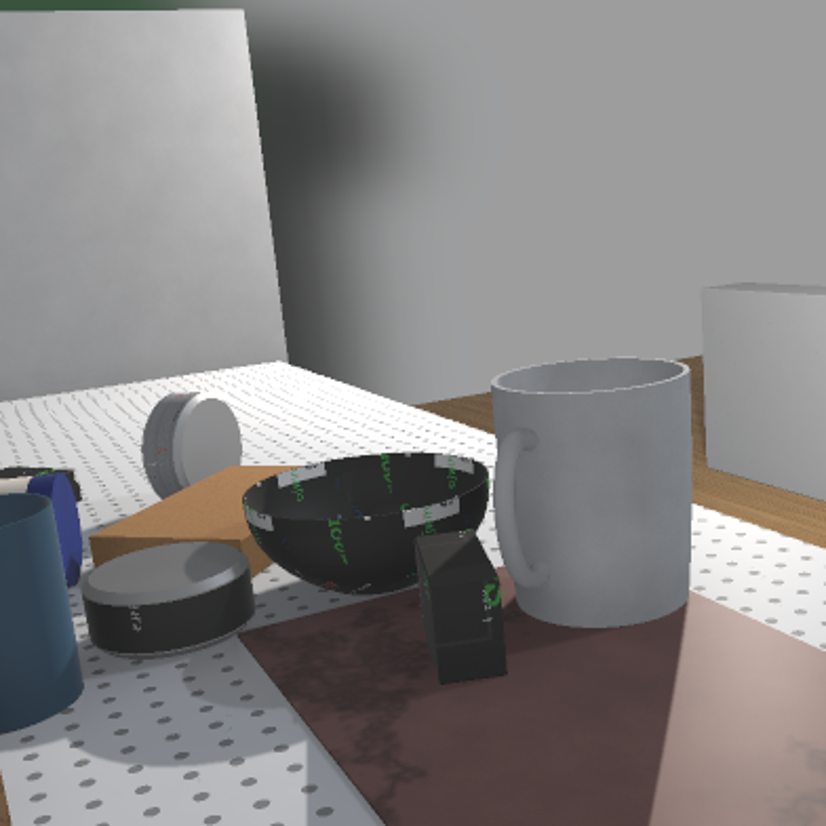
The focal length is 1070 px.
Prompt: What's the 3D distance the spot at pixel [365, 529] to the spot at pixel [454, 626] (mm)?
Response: 93

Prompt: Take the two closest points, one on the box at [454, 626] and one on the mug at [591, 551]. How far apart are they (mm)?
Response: 7

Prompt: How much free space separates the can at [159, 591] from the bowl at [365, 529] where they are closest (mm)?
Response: 9

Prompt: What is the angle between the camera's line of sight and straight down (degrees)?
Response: 79

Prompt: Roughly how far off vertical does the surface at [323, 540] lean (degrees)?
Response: 9

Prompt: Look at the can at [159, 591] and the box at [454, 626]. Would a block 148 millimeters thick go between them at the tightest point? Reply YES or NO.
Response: NO.

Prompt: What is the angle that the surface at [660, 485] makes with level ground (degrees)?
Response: 88

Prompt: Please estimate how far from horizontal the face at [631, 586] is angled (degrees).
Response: 86

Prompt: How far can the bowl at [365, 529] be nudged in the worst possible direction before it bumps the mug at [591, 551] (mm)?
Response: 17

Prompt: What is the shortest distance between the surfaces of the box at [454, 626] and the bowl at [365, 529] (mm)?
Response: 15

